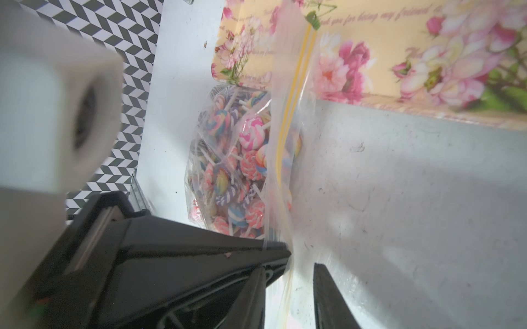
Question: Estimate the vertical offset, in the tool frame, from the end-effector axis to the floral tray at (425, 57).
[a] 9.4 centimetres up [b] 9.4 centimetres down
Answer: [a]

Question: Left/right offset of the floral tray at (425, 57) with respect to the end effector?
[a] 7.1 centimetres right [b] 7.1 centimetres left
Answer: [a]

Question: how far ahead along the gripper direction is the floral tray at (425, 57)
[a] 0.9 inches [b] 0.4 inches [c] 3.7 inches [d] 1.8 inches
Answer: [d]

